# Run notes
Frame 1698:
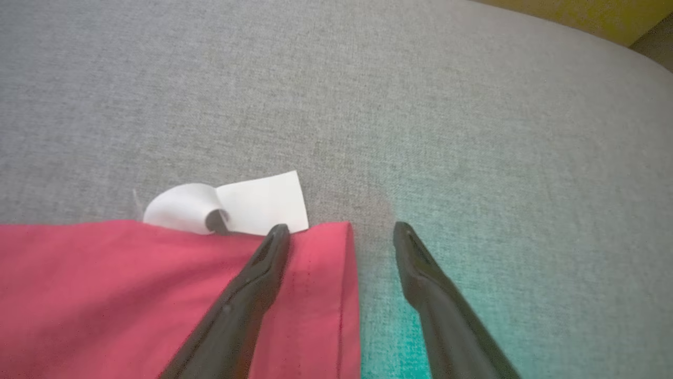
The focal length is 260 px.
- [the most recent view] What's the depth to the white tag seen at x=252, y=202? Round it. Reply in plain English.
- About 11 centimeters from the camera.
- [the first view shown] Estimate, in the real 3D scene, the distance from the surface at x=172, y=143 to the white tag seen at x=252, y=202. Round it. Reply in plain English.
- It's about 5 centimeters.
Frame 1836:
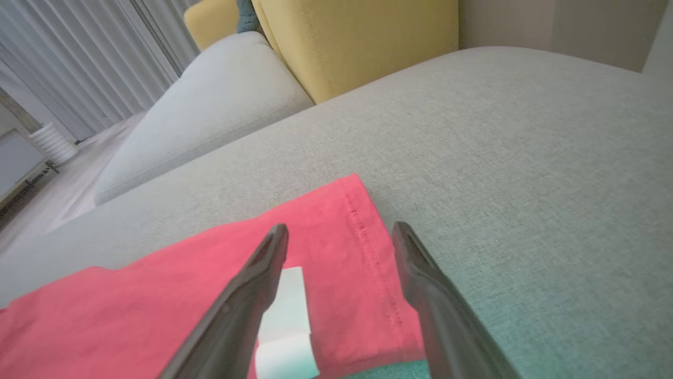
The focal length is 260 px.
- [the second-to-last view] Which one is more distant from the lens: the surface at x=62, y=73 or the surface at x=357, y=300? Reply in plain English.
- The surface at x=62, y=73 sits farther back.
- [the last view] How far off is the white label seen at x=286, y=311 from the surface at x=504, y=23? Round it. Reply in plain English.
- Somewhere around 56 centimeters.
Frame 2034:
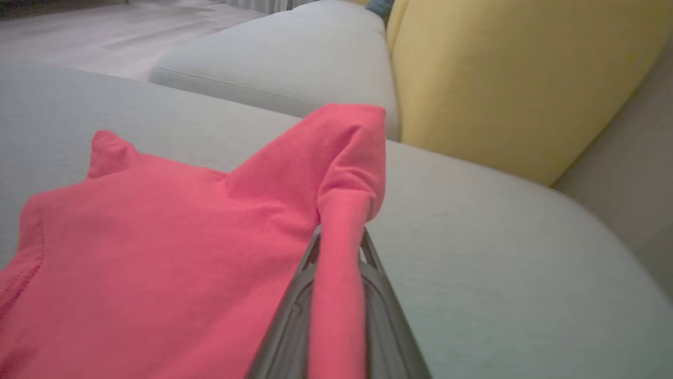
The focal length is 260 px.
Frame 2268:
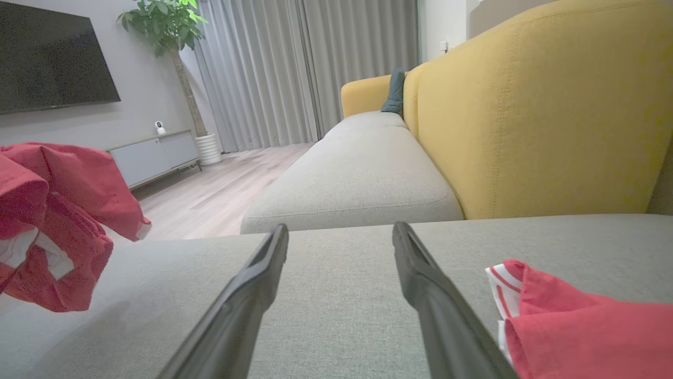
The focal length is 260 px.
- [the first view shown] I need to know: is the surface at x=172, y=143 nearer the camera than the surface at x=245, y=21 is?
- yes
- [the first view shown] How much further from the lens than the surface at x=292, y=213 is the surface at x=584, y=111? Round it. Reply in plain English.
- Close to 5 centimeters.
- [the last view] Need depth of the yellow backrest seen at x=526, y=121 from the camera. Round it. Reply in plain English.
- Approximately 42 centimeters.
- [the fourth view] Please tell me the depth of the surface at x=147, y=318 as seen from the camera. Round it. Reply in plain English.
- That's 30 centimeters.
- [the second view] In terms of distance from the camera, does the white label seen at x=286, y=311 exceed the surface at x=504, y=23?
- no
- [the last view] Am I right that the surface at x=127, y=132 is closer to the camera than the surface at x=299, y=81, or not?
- yes
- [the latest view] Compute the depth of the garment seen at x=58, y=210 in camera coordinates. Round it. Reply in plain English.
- Roughly 25 centimeters.
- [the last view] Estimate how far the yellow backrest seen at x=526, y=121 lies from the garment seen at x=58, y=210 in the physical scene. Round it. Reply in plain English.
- Best guess: 64 centimeters.
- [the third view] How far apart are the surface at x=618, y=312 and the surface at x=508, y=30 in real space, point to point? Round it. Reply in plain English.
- Best guess: 38 centimeters.
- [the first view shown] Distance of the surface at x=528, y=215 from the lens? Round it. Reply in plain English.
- It's about 12 centimeters away.
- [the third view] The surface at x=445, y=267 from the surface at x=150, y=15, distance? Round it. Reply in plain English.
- Best guess: 303 centimeters.
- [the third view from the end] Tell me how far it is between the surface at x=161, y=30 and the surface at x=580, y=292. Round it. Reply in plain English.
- About 404 centimeters apart.
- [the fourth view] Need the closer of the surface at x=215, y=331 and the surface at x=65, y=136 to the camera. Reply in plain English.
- The surface at x=215, y=331 is in front.
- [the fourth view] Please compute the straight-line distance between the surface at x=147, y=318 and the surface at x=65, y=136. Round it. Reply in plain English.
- About 274 centimeters apart.
